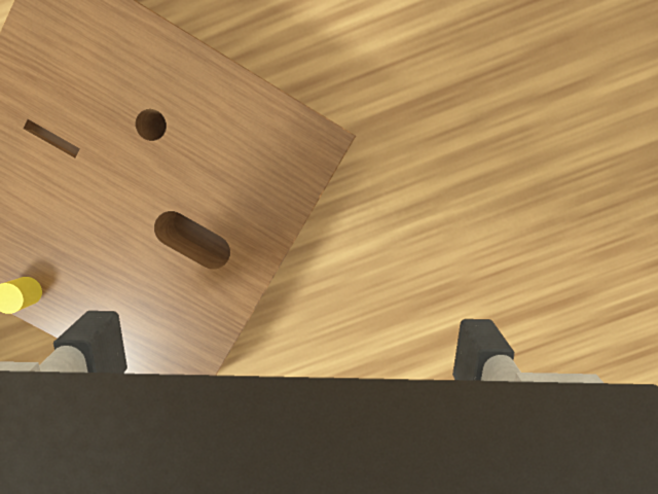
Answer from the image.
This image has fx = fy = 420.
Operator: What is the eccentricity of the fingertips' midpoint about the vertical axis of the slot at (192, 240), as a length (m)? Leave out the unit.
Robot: 0.048
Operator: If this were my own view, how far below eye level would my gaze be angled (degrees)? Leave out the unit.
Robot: 81
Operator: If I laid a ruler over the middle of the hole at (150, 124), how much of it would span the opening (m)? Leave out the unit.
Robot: 0.011
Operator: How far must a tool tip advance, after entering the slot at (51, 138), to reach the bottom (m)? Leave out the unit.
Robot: 0.005
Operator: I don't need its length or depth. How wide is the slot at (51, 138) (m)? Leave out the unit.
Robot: 0.004
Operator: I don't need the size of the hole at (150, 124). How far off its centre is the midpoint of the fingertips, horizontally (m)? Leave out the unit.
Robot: 0.087
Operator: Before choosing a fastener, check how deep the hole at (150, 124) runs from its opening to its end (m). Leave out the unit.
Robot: 0.022
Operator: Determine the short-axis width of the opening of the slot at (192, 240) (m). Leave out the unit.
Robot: 0.013
